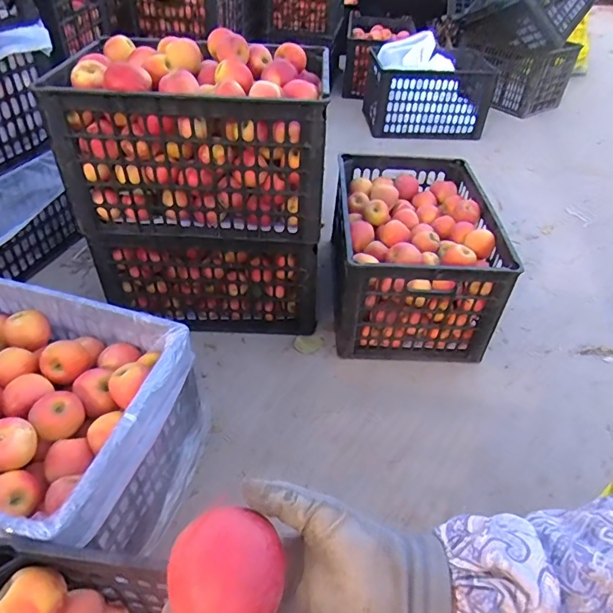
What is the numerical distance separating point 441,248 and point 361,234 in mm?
187

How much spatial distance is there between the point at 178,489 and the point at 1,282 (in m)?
0.468

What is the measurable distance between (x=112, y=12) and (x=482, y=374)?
1829 millimetres

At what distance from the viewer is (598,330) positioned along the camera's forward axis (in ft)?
3.906

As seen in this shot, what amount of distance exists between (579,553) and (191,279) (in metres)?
0.893

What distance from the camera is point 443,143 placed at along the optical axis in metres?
2.087

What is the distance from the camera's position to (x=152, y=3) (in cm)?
172.1

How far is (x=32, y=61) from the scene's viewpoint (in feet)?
3.535

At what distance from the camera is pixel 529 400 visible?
3.358 ft

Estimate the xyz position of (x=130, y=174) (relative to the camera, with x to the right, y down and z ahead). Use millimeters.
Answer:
(-323, -242, 851)

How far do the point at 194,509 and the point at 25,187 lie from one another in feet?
2.900

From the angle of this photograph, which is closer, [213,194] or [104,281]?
[213,194]

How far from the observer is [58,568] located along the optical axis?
513mm

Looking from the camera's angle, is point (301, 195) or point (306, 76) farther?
point (306, 76)

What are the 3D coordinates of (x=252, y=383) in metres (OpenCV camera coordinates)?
(-0.118, 0.170, 1.023)

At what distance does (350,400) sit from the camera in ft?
3.209

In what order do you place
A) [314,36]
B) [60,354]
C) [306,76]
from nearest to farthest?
[60,354]
[306,76]
[314,36]

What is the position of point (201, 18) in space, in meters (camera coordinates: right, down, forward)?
(-0.393, -1.075, 1.732)

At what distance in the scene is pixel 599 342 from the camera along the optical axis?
3.786 ft

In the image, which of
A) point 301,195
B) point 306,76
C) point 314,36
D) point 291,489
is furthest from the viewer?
point 314,36

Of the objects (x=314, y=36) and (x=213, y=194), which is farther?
(x=314, y=36)

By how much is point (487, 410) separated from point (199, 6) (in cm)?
169.7

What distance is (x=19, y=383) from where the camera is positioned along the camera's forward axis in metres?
0.704
